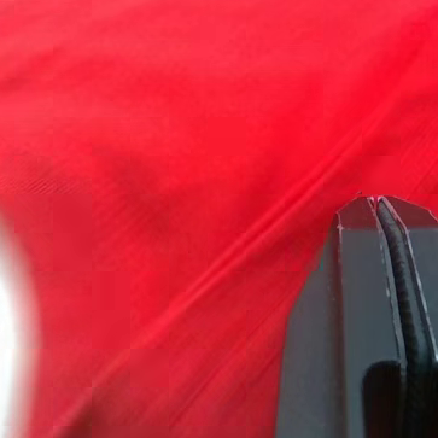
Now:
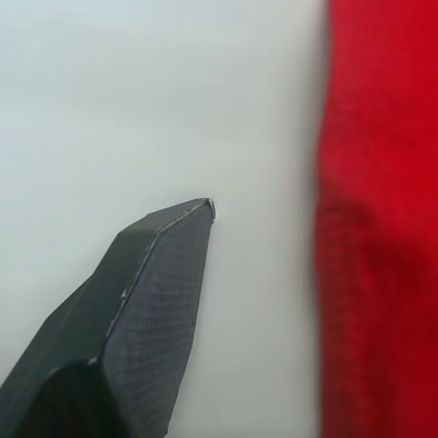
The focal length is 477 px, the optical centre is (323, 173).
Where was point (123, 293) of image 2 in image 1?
on the gripper
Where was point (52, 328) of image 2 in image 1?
on the gripper
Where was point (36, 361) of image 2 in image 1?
on the gripper
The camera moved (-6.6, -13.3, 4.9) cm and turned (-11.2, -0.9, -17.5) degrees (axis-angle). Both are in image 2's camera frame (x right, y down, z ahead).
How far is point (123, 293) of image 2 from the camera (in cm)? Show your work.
In image 1: it moves with the camera, so can't triangulate
Depth ~ 6.2 cm
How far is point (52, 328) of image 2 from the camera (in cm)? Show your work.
In image 1: it moves with the camera, so can't triangulate
Depth ~ 6.0 cm
